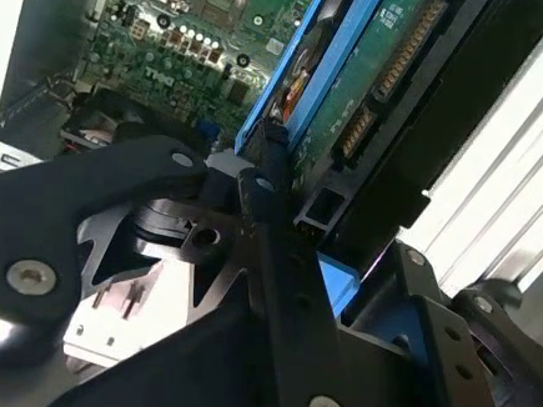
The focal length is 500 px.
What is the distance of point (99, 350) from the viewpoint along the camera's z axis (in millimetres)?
646

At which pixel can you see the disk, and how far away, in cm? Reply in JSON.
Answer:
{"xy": [383, 69], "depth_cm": 11.0}

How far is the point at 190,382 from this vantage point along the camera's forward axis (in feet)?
0.223

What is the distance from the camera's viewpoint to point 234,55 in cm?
43.3

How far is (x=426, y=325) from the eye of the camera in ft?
0.308

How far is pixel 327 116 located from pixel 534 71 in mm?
408

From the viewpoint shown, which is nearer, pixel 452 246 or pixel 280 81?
pixel 280 81

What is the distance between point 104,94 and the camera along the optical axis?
0.388 meters

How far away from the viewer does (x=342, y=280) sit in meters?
0.122

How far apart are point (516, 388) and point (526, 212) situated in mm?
485

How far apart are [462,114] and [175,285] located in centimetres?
51.8

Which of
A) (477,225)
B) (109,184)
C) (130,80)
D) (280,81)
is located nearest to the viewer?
(109,184)

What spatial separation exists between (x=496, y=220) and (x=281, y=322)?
0.521 metres

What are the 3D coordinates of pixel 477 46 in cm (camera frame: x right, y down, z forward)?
(4.3, -3.3, 10.3)

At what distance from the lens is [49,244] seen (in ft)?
0.242

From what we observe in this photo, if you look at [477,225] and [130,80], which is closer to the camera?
[130,80]

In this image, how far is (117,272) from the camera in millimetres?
106

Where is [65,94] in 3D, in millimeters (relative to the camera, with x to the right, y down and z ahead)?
(-166, -88, 401)
